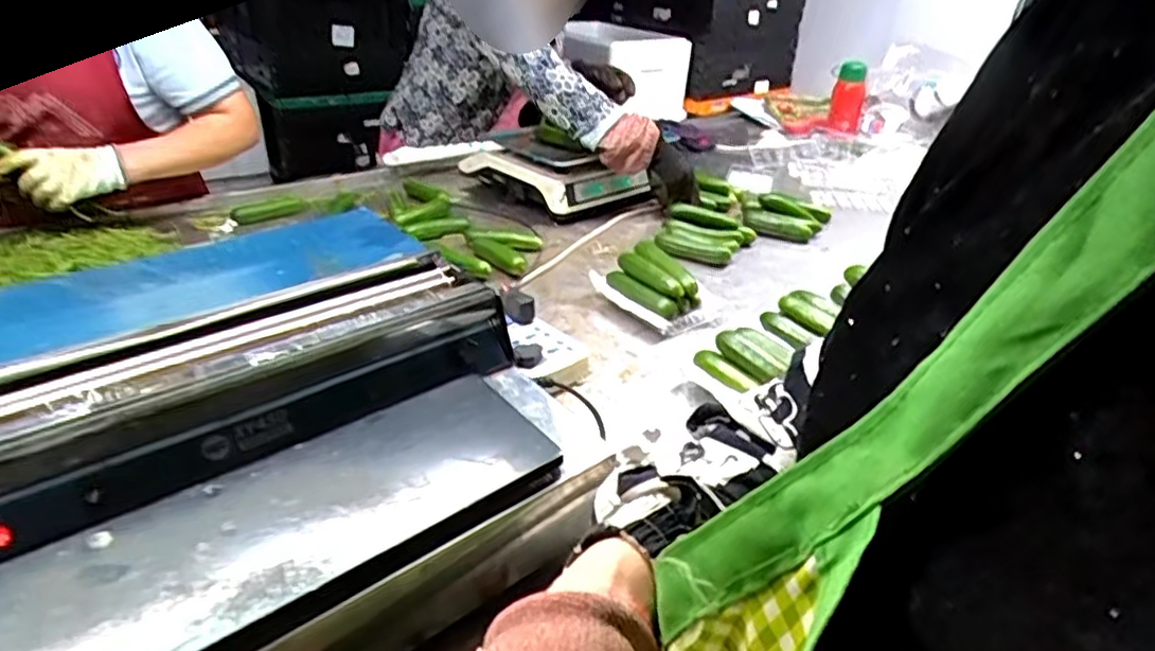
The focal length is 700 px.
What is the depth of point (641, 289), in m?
0.950
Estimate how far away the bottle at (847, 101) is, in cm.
168.8
